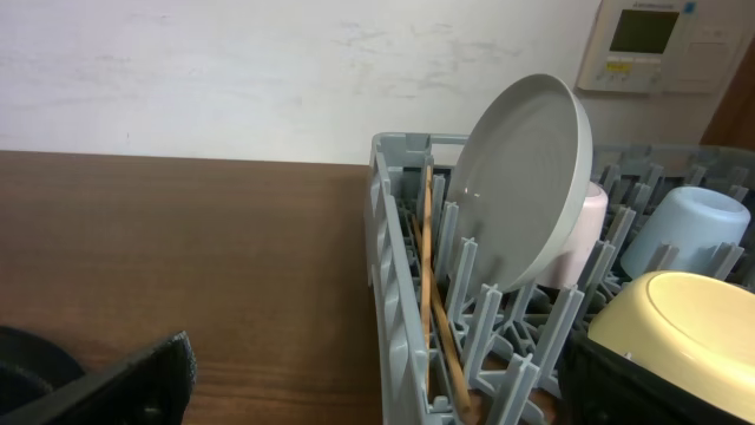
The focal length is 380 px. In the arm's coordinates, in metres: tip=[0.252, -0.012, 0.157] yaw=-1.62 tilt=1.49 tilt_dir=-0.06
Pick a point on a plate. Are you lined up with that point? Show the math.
Plate: pixel (520, 177)
Spot straight below the gripper: below the picture
Gap right in the picture: about 0.124 m
Gap up in the picture: about 0.226 m
Picture right, in the arm's axes = (cos(yaw), sin(yaw)) = (cos(-1.62), sin(-1.62)) = (-0.049, -0.999)
Picture up, in the arm's axes = (-sin(yaw), cos(yaw)) = (0.999, -0.049)
Move = gap right * picture right + gap up * picture up = 0.124 * (-0.049, -0.999) + 0.226 * (0.999, -0.049) = (0.220, -0.135) m
New position = tip + move = (0.252, -0.012) + (0.220, -0.135) = (0.472, -0.147) m
Distance to move = sqrt(0.220^2 + (-0.135)^2) = 0.258 m
Lined up (within 0.02 m)? 0.258 >= 0.02, so no
